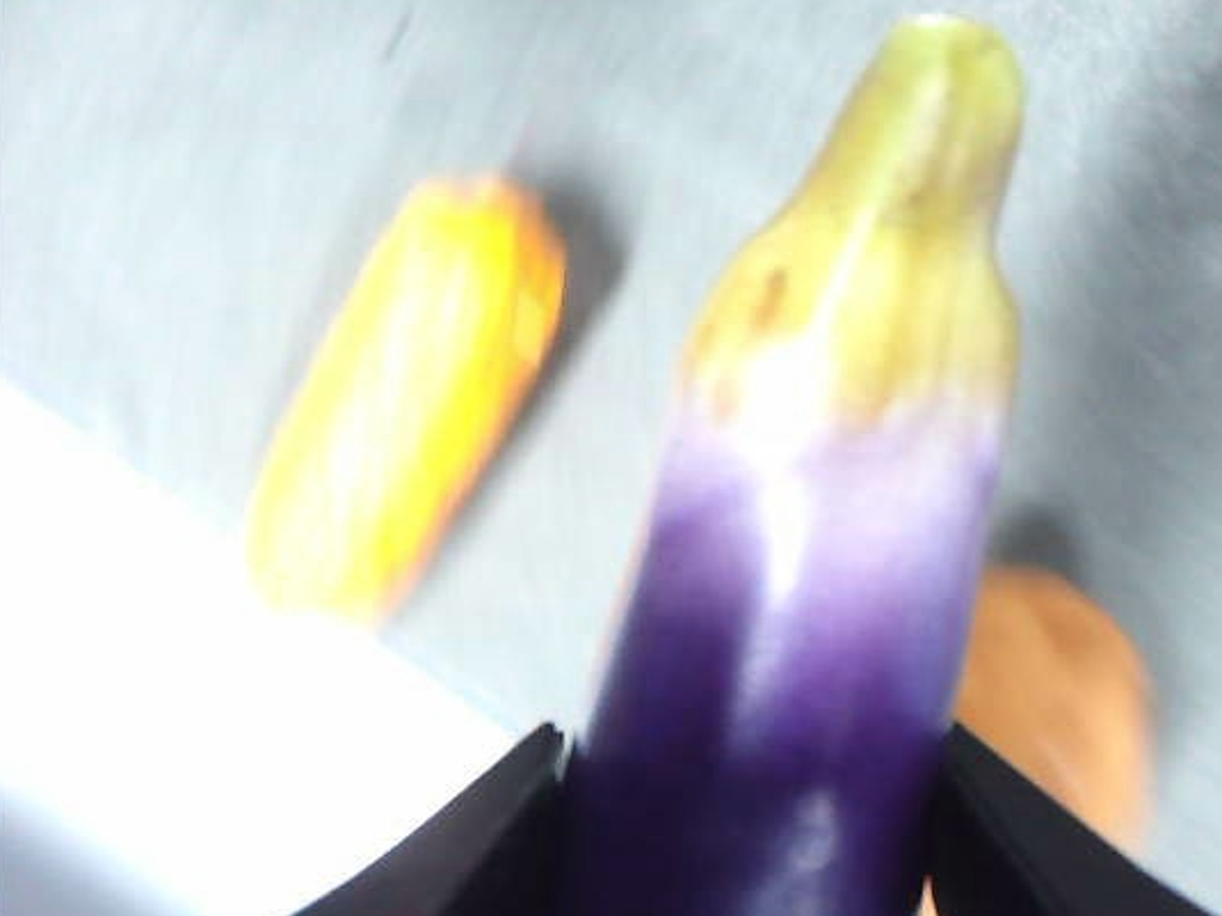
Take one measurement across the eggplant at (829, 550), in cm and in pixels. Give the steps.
Physical size ≈ 3.3 cm
Opposite edges: (650, 523), (977, 573)
Size in pixels = √((977 − 650)² + (573 − 523)²) = 331 px
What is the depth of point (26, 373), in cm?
30.7
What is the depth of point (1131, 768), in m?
0.241
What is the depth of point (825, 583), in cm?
9.3
